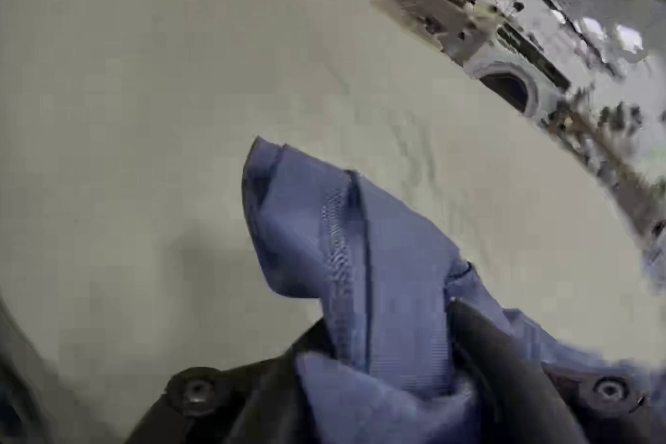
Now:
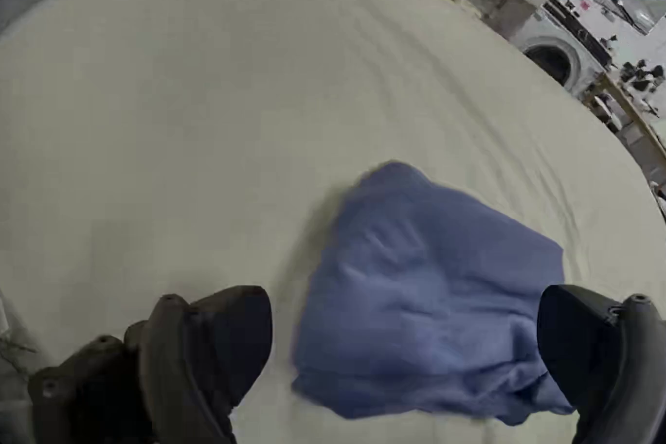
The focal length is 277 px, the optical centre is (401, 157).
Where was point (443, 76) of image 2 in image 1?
[307, 36]
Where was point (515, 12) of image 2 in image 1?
[470, 42]
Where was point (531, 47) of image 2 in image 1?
[486, 74]
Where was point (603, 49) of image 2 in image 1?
[563, 76]
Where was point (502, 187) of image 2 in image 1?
[311, 106]
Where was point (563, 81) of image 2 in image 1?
[523, 109]
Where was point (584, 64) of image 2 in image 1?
[541, 90]
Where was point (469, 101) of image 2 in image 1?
[324, 54]
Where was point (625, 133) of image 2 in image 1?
[606, 176]
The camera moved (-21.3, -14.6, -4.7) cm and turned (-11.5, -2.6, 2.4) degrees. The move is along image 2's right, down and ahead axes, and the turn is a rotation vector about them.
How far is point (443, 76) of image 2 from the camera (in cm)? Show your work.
Same point in image 1: (307, 36)
Lens distortion: too large to triangulate
Estimated depth ≈ 41.9 cm
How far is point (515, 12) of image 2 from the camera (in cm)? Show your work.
Same point in image 1: (470, 42)
Lens distortion: too large to triangulate
Estimated depth ≈ 134.1 cm
